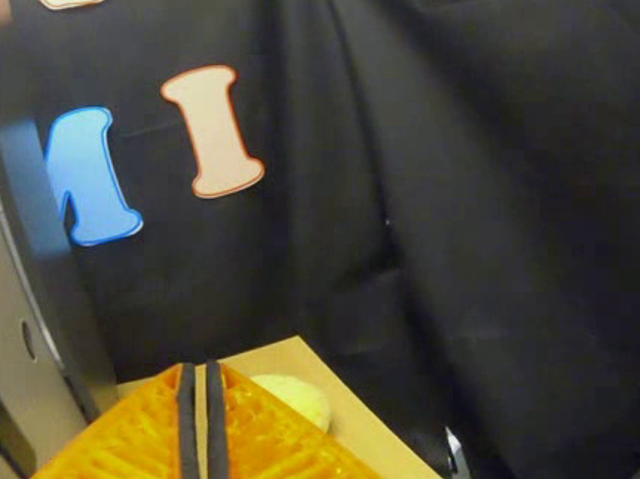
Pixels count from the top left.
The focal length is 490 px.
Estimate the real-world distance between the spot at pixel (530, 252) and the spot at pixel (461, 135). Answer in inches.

Approx. 11.3 in.

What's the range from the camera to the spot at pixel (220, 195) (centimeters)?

Approx. 100.9 cm.

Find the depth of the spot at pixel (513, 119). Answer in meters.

Approx. 0.798 m.

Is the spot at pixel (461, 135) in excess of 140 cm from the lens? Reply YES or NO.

NO.

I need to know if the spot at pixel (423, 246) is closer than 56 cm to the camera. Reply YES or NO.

NO.

